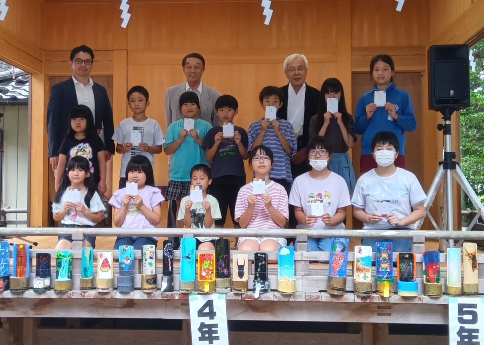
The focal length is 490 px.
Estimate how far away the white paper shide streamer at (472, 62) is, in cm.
519.1
